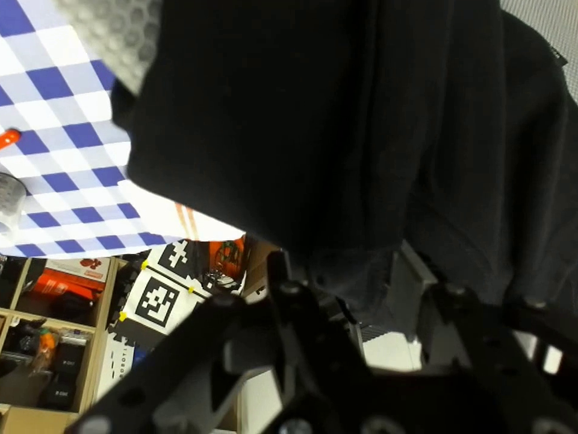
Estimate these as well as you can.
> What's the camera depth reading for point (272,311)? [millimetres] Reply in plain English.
The camera sees point (272,311) at a depth of 120mm.
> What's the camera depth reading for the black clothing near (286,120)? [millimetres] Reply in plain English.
The camera sees the black clothing near (286,120) at a depth of 148mm.
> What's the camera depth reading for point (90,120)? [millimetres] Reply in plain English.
The camera sees point (90,120) at a depth of 566mm.
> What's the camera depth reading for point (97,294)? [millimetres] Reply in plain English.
The camera sees point (97,294) at a depth of 1848mm.
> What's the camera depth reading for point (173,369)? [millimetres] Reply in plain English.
The camera sees point (173,369) at a depth of 92mm.
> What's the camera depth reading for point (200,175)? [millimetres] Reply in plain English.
The camera sees point (200,175) at a depth of 143mm.
